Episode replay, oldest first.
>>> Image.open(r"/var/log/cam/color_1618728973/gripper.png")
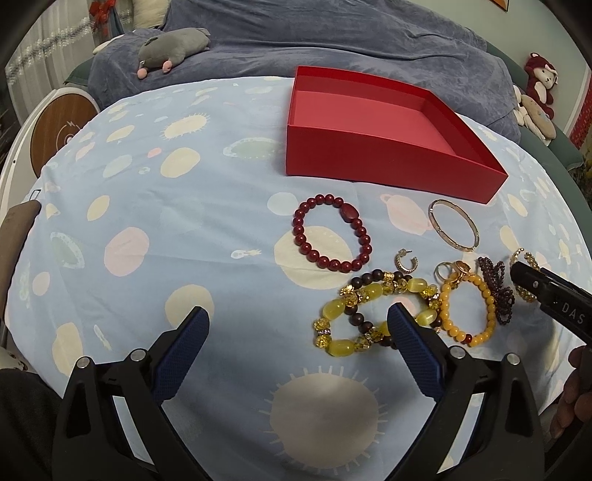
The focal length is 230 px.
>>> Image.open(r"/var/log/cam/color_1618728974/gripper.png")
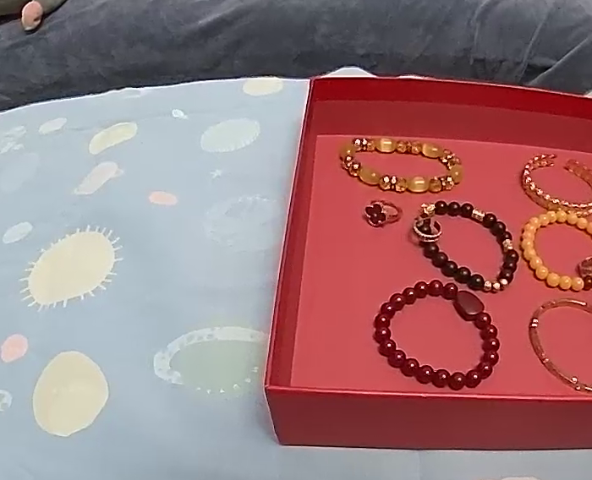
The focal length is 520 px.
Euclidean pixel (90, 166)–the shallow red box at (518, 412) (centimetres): 34.2
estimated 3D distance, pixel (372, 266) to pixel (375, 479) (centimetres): 12.0
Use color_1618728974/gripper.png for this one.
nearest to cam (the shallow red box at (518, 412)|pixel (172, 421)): shallow red box at (518, 412)
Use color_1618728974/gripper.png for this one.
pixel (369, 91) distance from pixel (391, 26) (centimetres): 51.9
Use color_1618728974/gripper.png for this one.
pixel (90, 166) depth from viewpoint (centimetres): 38.2
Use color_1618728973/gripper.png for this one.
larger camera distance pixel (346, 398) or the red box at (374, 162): red box at (374, 162)
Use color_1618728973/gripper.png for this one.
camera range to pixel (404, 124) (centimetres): 28.5
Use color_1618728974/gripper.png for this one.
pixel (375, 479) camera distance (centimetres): 19.8
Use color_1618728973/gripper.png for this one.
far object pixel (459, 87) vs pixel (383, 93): pixel (459, 87)
